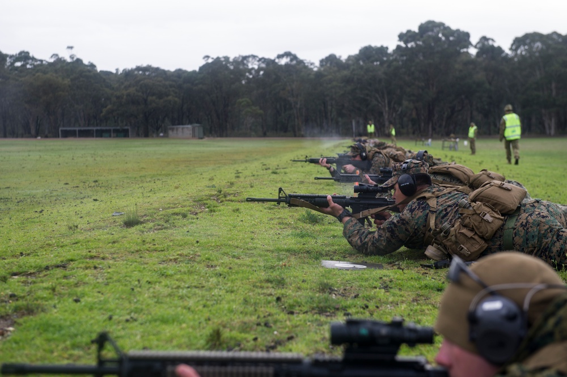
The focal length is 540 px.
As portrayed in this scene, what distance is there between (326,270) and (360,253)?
1.28 m

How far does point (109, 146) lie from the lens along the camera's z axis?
55.5 metres

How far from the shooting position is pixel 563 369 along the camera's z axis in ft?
7.66

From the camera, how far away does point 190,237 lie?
8.64 m

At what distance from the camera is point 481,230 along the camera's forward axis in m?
6.52

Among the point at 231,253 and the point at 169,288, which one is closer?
the point at 169,288

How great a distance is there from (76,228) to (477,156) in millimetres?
28484

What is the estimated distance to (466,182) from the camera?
847cm

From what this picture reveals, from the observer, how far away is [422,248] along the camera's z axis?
779 cm

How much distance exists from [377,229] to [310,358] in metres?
4.88

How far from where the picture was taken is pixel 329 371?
105 inches

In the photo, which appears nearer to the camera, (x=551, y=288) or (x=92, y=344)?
(x=551, y=288)

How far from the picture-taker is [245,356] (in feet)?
8.93

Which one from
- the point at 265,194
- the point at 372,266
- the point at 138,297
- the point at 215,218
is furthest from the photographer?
the point at 265,194

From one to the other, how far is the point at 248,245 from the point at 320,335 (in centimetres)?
382

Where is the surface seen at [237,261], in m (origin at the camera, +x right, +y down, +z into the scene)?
(-0.62, 0.99, 7.26)

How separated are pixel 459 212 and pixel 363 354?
14.7 ft

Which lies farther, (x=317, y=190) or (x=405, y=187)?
(x=317, y=190)

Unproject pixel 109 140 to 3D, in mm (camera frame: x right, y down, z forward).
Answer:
(-25392, -6959, 78312)

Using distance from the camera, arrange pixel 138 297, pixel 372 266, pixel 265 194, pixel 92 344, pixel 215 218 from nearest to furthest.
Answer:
pixel 92 344 < pixel 138 297 < pixel 372 266 < pixel 215 218 < pixel 265 194

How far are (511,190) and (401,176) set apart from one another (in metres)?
1.47

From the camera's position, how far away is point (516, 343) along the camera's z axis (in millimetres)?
2527

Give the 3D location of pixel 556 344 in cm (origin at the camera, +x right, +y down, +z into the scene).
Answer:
(124, 71, 244)
